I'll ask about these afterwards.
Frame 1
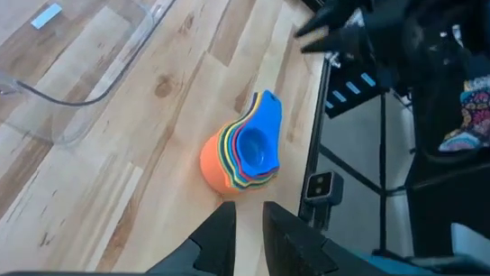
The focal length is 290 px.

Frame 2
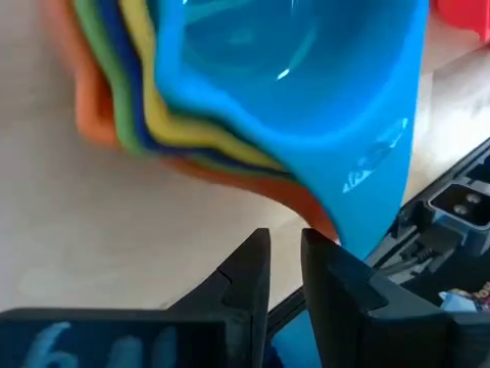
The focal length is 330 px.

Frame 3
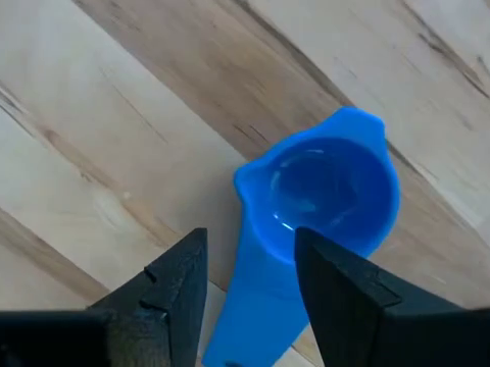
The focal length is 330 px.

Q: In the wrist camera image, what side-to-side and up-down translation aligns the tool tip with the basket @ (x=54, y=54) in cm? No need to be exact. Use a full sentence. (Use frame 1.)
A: Centering the claw on the basket @ (x=54, y=54) means moving it 19 centimetres left and 6 centimetres up.
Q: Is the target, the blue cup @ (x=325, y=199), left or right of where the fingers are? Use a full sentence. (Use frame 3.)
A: With the gripper as reference, the blue cup @ (x=325, y=199) sits to the right.
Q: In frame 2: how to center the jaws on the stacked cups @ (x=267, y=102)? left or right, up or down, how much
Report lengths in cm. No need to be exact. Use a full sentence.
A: The planar move that aligns the end effector with the stacked cups @ (x=267, y=102) is 1 centimetre left and 5 centimetres up.
